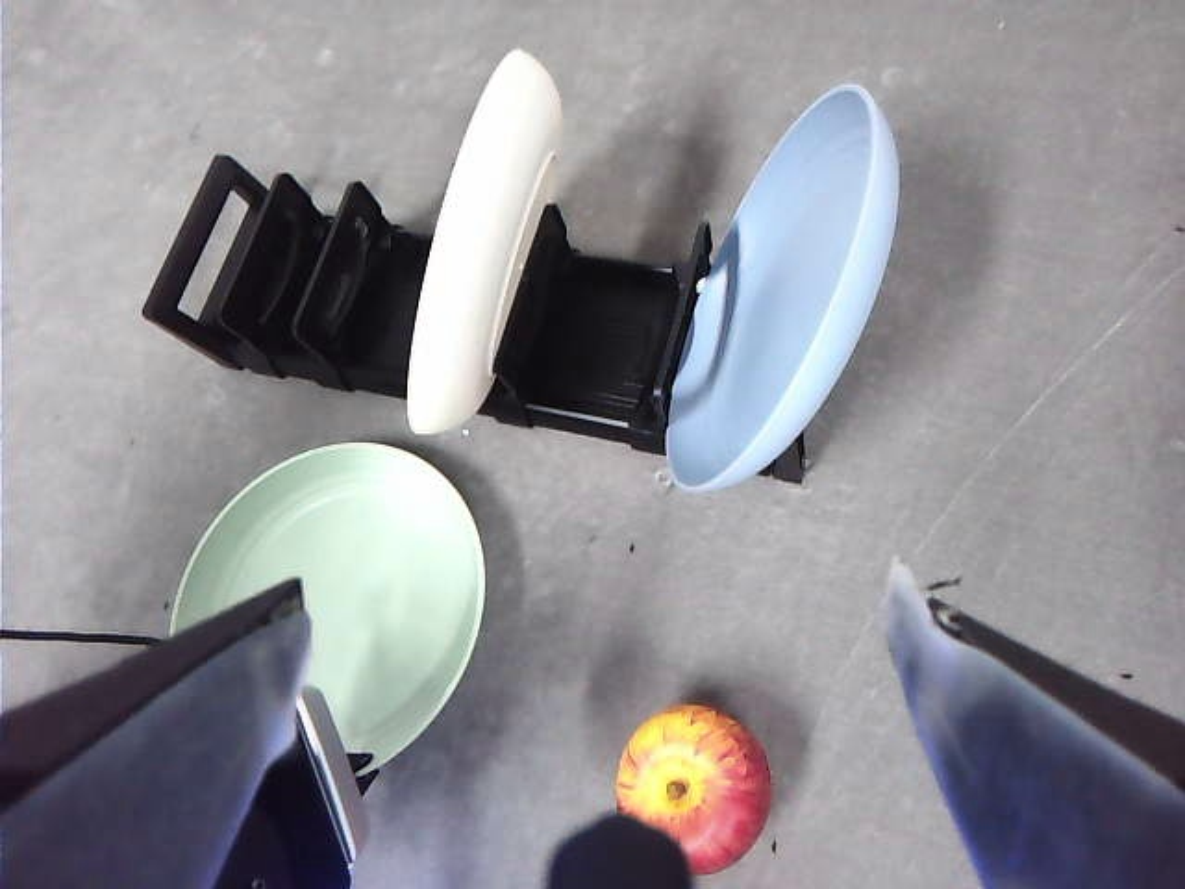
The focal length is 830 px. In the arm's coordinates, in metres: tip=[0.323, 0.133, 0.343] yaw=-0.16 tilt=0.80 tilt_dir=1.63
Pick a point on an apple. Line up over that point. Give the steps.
Apple: pixel (695, 784)
Where the gripper would land: (728, 731)
Offset right in the picture ≈ -0.016 m
Offset up in the picture ≈ -0.022 m
Picture right, in the arm's axes = (cos(yaw), sin(yaw)) = (cos(-0.16), sin(-0.16)) = (0.987, -0.159)
Picture up, in the arm's axes = (-sin(yaw), cos(yaw)) = (0.159, 0.987)
Move = offset right × picture right + offset up × picture up = -0.016 × (0.987, -0.159) + (-0.022) × (0.159, 0.987) = (-0.019, -0.019) m
New position = tip + move = (0.323, 0.133) + (-0.019, -0.019) = (0.304, 0.114) m
Distance to move = √((-0.019)² + (-0.019)²) = 0.027 m
Lined up already (within 0.02 m)? 0.027 ≥ 0.02, so no
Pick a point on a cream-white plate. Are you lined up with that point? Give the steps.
Cream-white plate: pixel (486, 230)
Where the gripper would land: (728, 731)
Offset right in the picture ≈ -0.079 m
Offset up in the picture ≈ 0.184 m
Picture right, in the arm's axes = (cos(yaw), sin(yaw)) = (cos(-0.16), sin(-0.16)) = (0.987, -0.159)
Picture up, in the arm's axes = (-sin(yaw), cos(yaw)) = (0.159, 0.987)
Move = offset right × picture right + offset up × picture up = -0.079 × (0.987, -0.159) + 0.184 × (0.159, 0.987) = (-0.049, 0.194) m
New position = tip + move = (0.323, 0.133) + (-0.049, 0.194) = (0.274, 0.327) m
Distance to move = √((-0.049)² + 0.194²) = 0.200 m
Lined up (within 0.02 m)? 0.200 ≥ 0.02, so no
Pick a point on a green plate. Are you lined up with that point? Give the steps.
Green plate: pixel (336, 576)
Where the gripper would land: (728, 731)
Offset right in the picture ≈ -0.237 m
Offset up in the picture ≈ 0.094 m
Picture right, in the arm's axes = (cos(yaw), sin(yaw)) = (cos(-0.16), sin(-0.16)) = (0.987, -0.159)
Picture up, in the arm's axes = (-sin(yaw), cos(yaw)) = (0.159, 0.987)
Move = offset right × picture right + offset up × picture up = -0.237 × (0.987, -0.159) + 0.094 × (0.159, 0.987) = (-0.219, 0.130) m
New position = tip + move = (0.323, 0.133) + (-0.219, 0.130) = (0.104, 0.263) m
Distance to move = √((-0.219)² + 0.130²) = 0.255 m
Lined up (within 0.02 m)? 0.255 ≥ 0.02, so no
